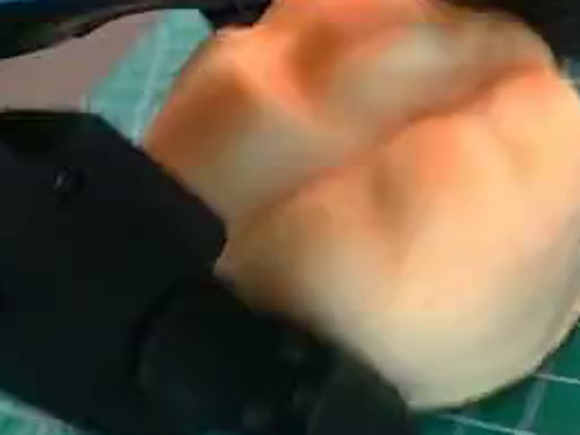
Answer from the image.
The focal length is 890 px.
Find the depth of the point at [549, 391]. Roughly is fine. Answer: about 13 centimeters
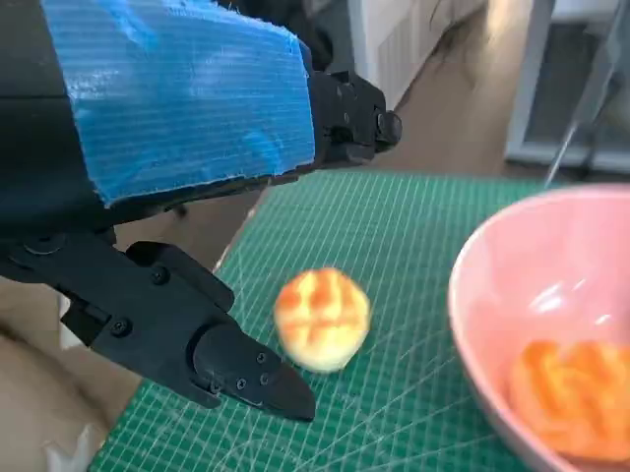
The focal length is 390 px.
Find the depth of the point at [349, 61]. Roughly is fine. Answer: about 156 centimeters
